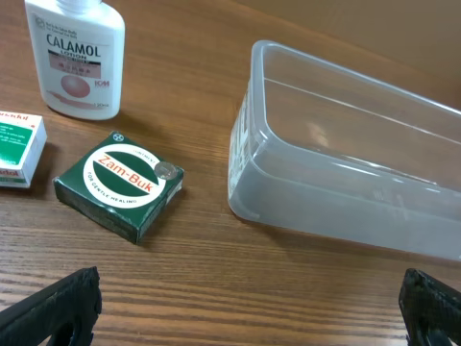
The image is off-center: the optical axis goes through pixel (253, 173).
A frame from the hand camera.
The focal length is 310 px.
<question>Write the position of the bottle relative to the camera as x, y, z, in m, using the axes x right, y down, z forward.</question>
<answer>(-0.118, -0.098, 0.208)</answer>
